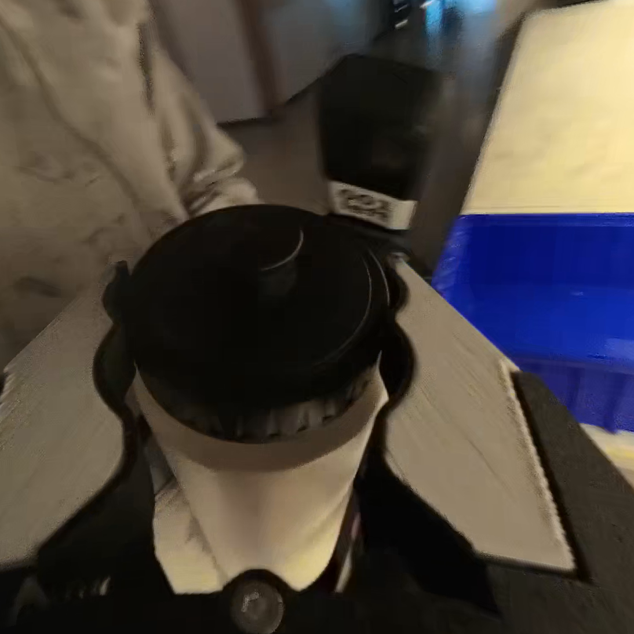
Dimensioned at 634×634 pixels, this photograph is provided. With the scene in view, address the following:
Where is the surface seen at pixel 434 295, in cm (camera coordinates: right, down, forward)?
(2.8, -0.5, 11.8)

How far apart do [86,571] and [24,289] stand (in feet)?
0.62

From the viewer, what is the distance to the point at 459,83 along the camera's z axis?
14.044ft

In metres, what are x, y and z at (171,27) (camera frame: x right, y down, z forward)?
(-1.555, -3.057, 4.692)

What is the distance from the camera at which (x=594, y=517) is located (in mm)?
71

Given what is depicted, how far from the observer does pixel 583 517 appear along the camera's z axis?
2.79 inches

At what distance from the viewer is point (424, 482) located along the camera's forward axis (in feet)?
0.24

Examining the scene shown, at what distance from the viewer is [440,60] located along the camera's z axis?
15.420 ft

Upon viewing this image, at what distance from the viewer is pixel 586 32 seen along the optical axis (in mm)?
1834

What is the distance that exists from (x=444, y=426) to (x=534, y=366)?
0.42 m

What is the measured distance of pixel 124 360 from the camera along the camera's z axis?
0.10m

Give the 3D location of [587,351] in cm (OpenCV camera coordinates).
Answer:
(30.4, 3.8, 57.8)

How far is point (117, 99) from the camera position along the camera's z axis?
248mm

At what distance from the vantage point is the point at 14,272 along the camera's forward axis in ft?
0.68

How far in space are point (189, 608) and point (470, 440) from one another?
5.0 cm

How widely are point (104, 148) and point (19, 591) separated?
0.24m
